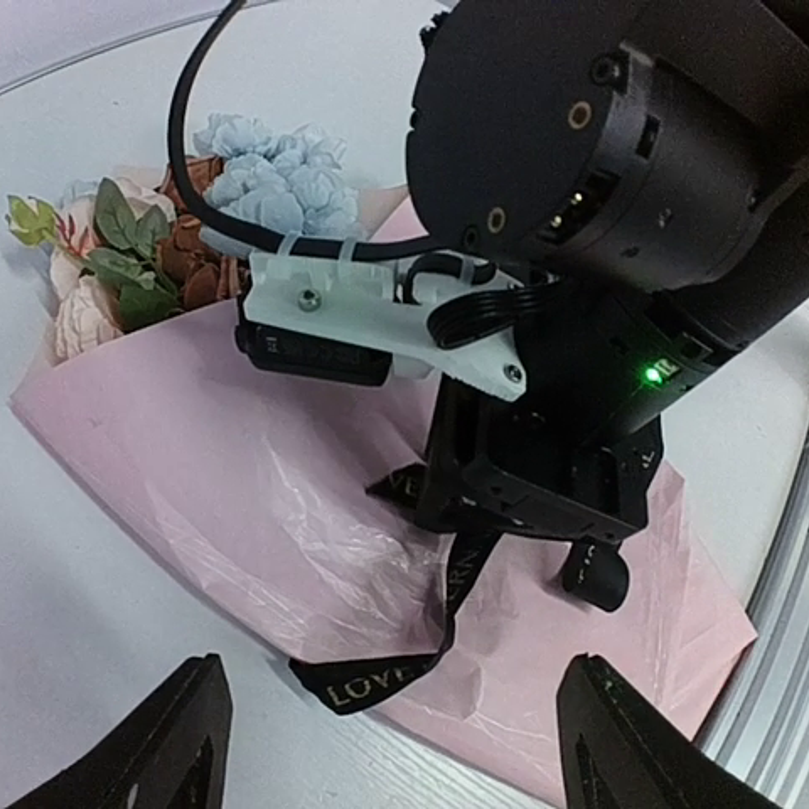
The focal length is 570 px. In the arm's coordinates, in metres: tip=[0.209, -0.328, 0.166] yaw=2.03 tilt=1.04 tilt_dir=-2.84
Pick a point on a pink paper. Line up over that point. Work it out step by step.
Pink paper: at (235, 467)
Where the gripper would land: (307, 704)
Error right in the picture: about -0.041 m
Error up in the picture: about 0.087 m
Picture right, in the arm's axes = (cos(yaw), sin(yaw)) = (cos(2.03), sin(2.03)) = (-0.443, 0.896)
Picture up, in the arm's axes = (-sin(yaw), cos(yaw)) = (-0.896, -0.443)
Move = error right * picture right + error up * picture up = -0.041 * (-0.443, 0.896) + 0.087 * (-0.896, -0.443) = (-0.060, -0.075) m
Target = tip + move = (0.209, -0.328) + (-0.060, -0.075) = (0.149, -0.403) m
Distance to move = sqrt((-0.060)^2 + (-0.075)^2) = 0.096 m
Already lined up (within 0.02 m)? 0.096 >= 0.02, so no
